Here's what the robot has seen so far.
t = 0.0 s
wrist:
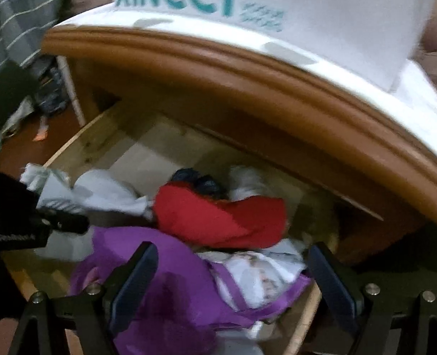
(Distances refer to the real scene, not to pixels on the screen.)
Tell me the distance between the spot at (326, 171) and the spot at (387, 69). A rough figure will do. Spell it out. eighty-seven millimetres
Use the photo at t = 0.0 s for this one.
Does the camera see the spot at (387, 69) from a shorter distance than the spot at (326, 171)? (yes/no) yes
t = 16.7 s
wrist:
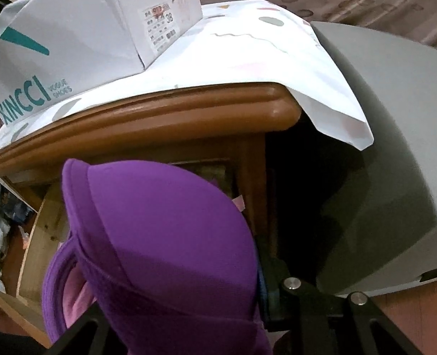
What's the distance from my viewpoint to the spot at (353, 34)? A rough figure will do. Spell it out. two hundred forty-three millimetres
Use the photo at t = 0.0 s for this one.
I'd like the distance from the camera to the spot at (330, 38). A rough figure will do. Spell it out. one hundred five millimetres
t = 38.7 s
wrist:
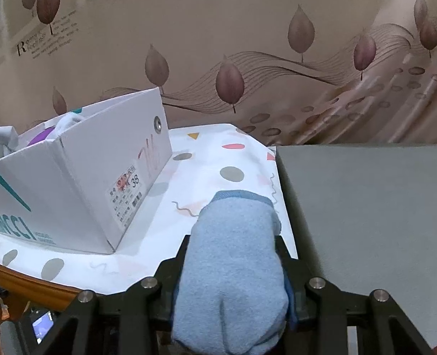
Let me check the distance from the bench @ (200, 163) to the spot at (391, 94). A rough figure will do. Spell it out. four hundred fifty-three millimetres
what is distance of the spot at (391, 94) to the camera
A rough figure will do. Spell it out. three hundred sixty millimetres
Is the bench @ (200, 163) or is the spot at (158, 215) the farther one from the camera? the bench @ (200, 163)
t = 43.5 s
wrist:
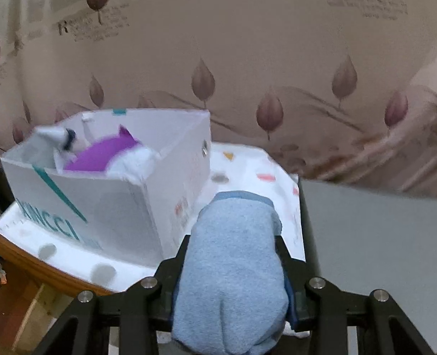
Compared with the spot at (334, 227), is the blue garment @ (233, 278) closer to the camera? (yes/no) yes
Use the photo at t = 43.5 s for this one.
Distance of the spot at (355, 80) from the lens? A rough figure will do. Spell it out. three hundred forty-five millimetres
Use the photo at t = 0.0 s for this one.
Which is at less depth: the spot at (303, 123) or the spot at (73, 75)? the spot at (303, 123)
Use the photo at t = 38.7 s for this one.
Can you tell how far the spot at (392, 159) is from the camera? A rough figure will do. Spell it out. three hundred twenty-one millimetres
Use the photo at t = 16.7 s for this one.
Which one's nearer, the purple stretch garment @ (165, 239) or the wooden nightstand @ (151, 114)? the purple stretch garment
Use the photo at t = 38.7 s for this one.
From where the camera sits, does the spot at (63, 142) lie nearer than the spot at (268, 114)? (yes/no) yes
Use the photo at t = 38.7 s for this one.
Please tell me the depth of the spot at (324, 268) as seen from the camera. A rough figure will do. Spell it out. one hundred seventy-two millimetres
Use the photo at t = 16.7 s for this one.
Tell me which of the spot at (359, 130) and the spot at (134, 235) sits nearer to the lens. the spot at (134, 235)
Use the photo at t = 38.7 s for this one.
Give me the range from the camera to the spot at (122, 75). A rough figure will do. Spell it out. four hundred seventeen millimetres
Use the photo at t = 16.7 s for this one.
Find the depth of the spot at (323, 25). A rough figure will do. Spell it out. two hundred eighty-three millimetres
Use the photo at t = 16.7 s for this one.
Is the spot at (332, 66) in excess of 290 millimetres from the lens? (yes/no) no
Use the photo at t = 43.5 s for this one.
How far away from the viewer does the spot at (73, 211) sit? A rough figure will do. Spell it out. two hundred three millimetres
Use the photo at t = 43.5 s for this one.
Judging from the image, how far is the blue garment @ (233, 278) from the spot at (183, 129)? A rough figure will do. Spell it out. three hundred twenty-seven millimetres
